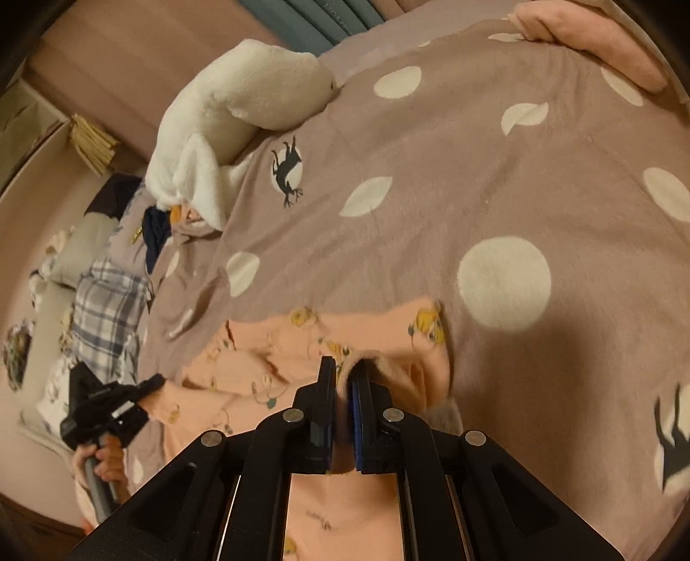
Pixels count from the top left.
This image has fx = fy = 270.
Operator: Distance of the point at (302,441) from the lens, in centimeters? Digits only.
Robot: 7.2
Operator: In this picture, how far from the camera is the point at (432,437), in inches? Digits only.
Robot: 2.6
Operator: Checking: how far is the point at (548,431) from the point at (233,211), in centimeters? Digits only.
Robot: 44.8
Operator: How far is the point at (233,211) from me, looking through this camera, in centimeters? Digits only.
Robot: 37.7
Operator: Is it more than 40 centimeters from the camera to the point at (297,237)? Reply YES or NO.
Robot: NO
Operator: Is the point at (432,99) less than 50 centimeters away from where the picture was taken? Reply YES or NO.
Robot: YES
